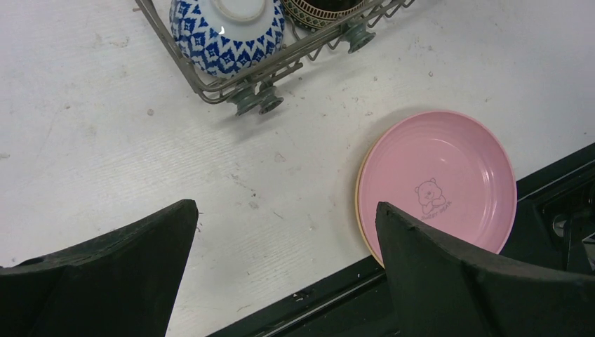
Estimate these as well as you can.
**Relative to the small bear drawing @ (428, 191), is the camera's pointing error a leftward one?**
yes

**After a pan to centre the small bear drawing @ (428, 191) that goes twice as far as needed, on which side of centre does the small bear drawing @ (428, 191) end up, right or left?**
left

